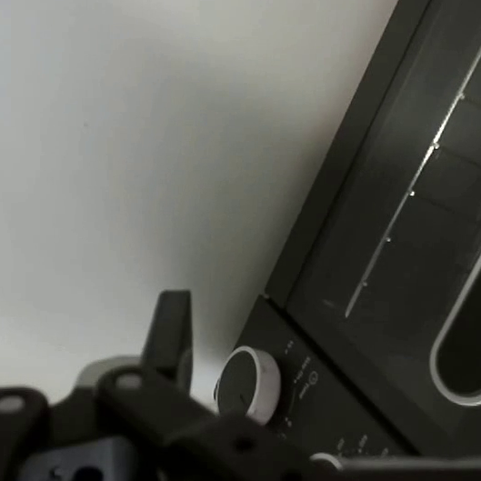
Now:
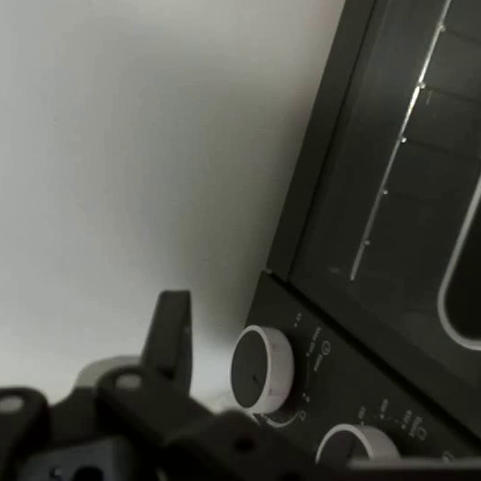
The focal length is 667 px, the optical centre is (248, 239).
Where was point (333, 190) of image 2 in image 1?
[338, 229]
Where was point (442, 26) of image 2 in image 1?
[461, 95]
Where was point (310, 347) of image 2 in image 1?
[298, 375]
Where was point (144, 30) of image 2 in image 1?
[181, 53]
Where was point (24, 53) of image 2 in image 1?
[65, 59]
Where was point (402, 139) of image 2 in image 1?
[410, 192]
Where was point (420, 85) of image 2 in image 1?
[434, 144]
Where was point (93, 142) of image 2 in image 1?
[117, 151]
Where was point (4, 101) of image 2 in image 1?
[39, 101]
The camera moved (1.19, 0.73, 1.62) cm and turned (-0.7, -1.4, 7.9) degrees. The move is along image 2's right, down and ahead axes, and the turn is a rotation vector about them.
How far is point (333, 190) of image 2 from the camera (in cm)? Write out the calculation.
In image 1: (338, 229)
Lens distortion: small
Corrected for the turn = (338, 229) rotated by (0.7, 1.4, -7.9) degrees = (352, 207)
Shift in x = 352 - 333 = 19 px
Pixels from centre = 352 - 248 = 104 px
Depth = (focal length * move right - pixels from centre * move ahead) / shift = (667 * 1.19 - 104 * 1.62) / 19 = (793.73 - 168.48) / 19 = 625.25 / 19 = 32.9 cm
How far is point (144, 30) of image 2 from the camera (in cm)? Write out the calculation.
In image 1: (181, 53)
Lens distortion: small
Corrected for the turn = (181, 53) rotated by (0.7, 1.4, -7.9) degrees = (172, 55)
Shift in x = 172 - 144 = 28 px
Pixels from centre = 172 - 248 = -76 px
Depth = (focal length * move right - pixels from centre * move ahead) / shift = (667 * 1.19 - (-76) * 1.62) / 28 = (793.73 - (-123.12)) / 28 = 916.85 / 28 = 32.7 cm
